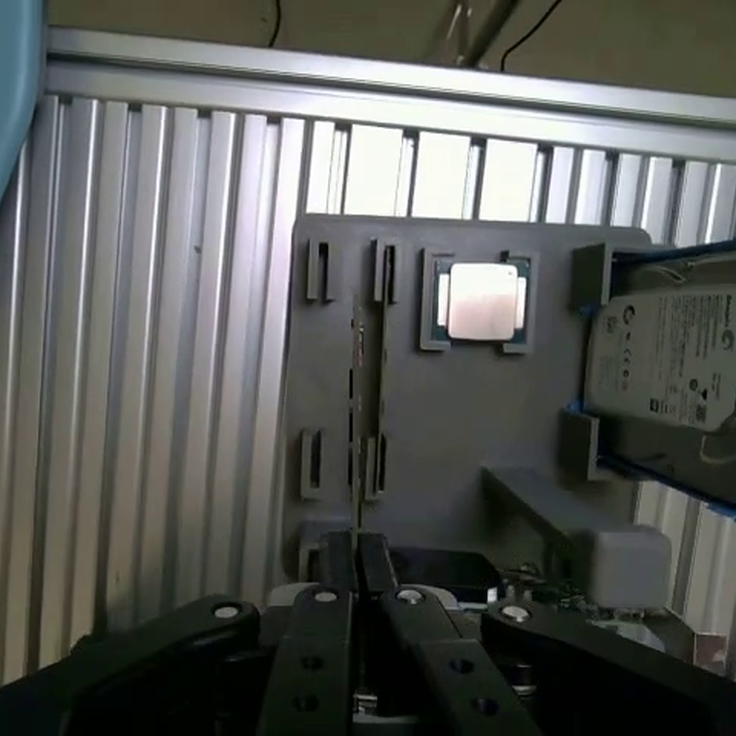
Before I pick it up, is the square silver processor wider than 2 in? (Y/N) Answer: N
Need depth of the square silver processor from the camera. In inches, please. Roughly is fine. Digits only. Answer: 13
What's the z-distance of the hard drive from the camera? In inches, please. Roughly is fine. Digits only. Answer: 10
